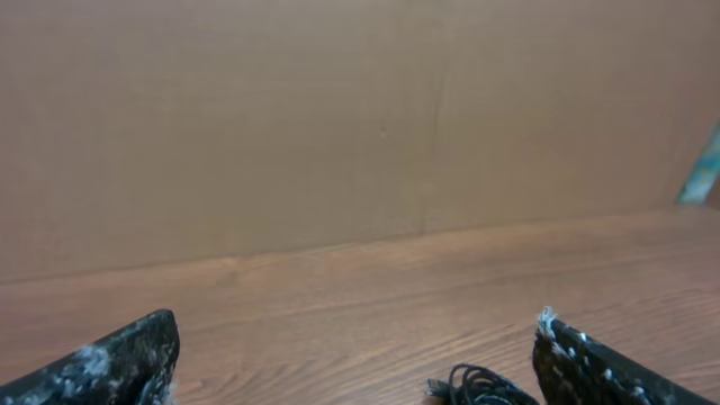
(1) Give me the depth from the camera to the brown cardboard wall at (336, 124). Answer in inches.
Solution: I'd say 23.9 in.
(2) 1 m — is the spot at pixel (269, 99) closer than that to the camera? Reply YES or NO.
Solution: YES
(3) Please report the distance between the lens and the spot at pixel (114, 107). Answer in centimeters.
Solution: It's 51.5 cm away.
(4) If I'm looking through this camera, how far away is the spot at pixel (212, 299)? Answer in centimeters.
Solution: Somewhere near 57.2 cm.
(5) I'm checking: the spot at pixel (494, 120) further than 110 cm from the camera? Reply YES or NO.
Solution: NO
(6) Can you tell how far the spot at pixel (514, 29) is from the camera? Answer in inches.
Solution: It's roughly 23.7 in from the lens.
